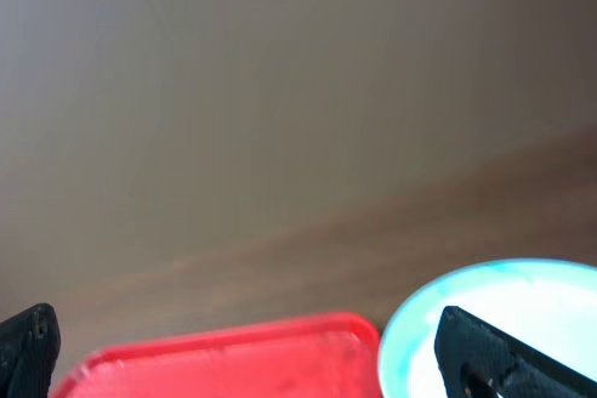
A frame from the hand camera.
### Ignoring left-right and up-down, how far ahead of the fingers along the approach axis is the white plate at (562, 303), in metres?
0.160 m

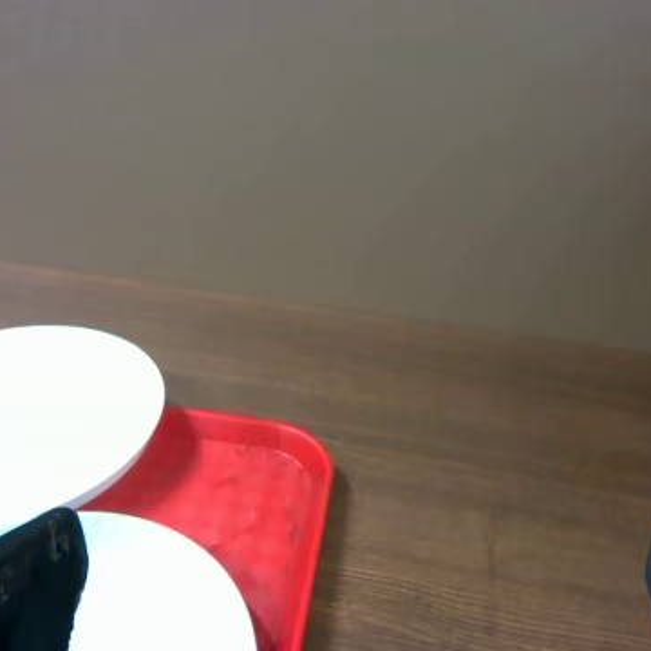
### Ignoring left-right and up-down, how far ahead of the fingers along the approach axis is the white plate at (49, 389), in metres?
0.284 m

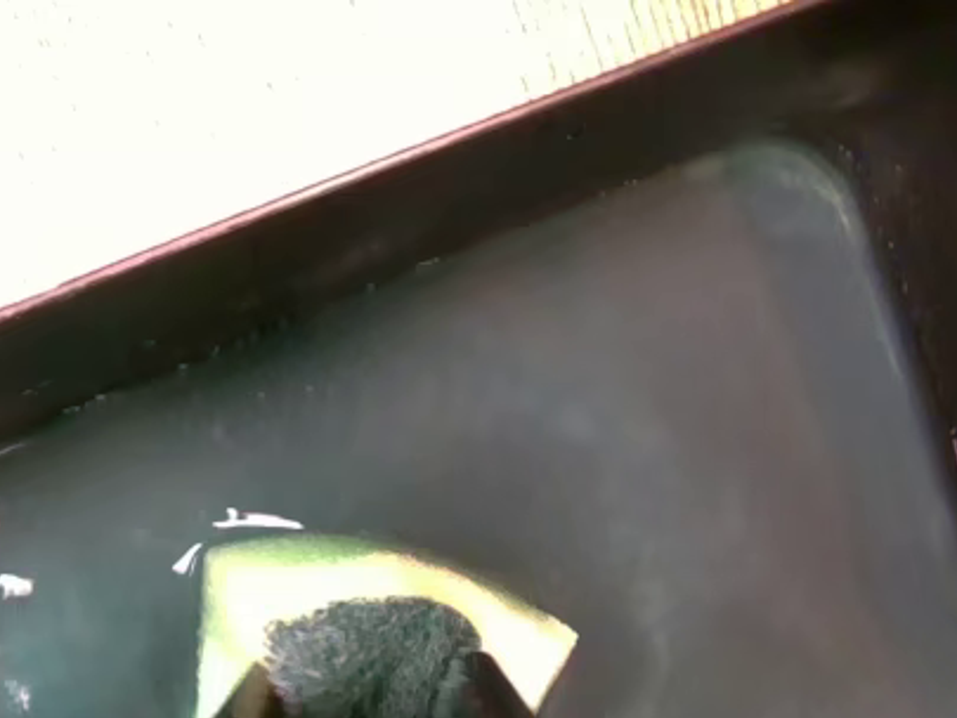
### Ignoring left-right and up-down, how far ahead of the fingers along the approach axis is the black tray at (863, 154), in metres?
0.061 m

